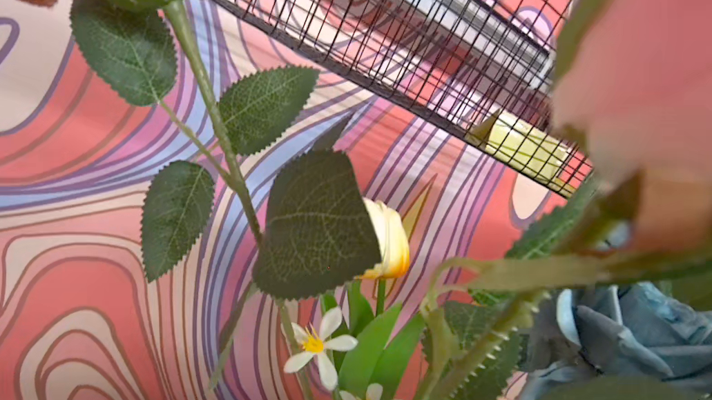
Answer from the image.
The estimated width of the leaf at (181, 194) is 2.5 cm.
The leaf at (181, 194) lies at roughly 19.4 cm from the camera.
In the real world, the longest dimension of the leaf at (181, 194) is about 4.9 cm.
